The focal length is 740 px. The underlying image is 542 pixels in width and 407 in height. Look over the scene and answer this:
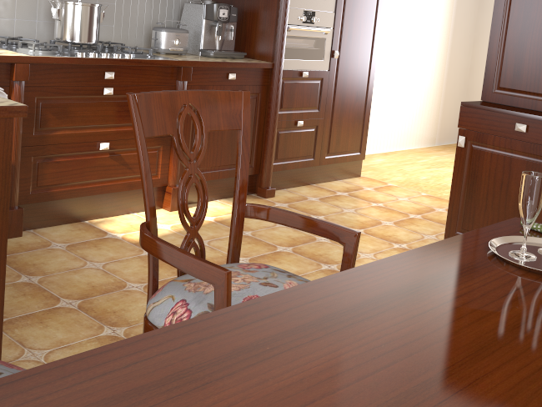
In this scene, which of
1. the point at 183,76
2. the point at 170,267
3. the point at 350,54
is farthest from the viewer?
the point at 350,54

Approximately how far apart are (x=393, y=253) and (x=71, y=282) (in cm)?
154

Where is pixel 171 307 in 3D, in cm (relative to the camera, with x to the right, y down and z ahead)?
(-19, 19, 146)

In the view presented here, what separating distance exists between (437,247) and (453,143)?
6194mm

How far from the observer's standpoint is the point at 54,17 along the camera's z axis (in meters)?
3.63

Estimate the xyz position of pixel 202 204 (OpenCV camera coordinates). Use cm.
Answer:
(-15, 0, 163)

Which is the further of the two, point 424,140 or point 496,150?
point 424,140

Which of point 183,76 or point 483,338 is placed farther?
point 183,76

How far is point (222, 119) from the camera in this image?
5.41ft

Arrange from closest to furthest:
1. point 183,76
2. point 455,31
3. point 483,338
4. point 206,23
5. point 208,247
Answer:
point 483,338 → point 208,247 → point 183,76 → point 206,23 → point 455,31

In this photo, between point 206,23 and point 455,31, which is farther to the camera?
point 455,31

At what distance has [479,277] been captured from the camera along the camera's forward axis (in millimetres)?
1149

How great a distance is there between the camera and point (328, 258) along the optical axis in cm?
350

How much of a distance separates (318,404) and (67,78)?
9.69 ft

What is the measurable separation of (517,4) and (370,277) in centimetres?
257

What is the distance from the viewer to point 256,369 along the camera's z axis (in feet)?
2.66

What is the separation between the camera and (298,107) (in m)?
4.61

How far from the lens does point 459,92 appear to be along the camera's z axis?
711 cm

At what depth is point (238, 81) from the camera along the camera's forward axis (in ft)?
13.7

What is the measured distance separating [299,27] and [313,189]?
1.06 metres

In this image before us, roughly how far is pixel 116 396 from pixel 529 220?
784 mm

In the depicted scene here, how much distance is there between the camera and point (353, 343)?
890mm

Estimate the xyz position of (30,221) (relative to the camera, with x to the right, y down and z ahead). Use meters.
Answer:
(-1.10, 0.07, 3.52)
